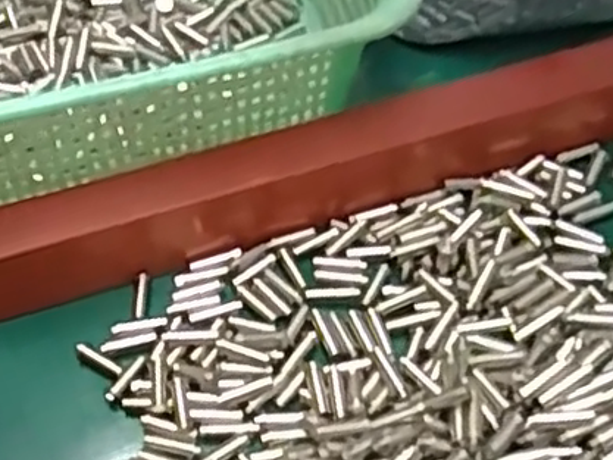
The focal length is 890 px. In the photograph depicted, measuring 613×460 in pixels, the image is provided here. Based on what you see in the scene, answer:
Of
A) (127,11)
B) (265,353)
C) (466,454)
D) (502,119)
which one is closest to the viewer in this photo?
(466,454)

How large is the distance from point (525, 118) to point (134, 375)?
0.641 feet

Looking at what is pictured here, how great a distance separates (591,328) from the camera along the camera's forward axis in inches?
12.86

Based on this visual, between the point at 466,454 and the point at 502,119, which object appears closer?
the point at 466,454

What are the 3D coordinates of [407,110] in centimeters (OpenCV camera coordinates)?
(4.1, -4.8, 36.9)

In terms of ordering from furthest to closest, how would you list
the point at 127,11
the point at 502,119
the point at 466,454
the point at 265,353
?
the point at 127,11 → the point at 502,119 → the point at 265,353 → the point at 466,454

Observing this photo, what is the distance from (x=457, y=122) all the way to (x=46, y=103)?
0.17 m

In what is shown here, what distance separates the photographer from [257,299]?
348 millimetres

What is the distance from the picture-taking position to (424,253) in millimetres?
359

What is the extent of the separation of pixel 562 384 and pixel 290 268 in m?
0.11

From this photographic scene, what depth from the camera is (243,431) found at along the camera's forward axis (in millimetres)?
312

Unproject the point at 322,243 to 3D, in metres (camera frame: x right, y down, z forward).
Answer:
(0.006, 0.006, 0.368)

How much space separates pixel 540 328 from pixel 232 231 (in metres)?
0.12

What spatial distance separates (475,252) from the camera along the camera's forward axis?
361mm

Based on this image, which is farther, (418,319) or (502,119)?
(502,119)

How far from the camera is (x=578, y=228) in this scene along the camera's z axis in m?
0.37

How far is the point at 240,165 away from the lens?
345 mm

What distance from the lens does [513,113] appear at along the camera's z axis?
0.38 meters

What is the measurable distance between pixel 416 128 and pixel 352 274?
0.07m

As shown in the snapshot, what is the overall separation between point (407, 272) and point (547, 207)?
67mm

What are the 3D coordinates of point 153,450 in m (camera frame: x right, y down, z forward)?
(-0.054, 0.077, 0.306)

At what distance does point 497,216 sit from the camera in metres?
0.37

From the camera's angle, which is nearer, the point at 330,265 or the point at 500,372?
the point at 500,372
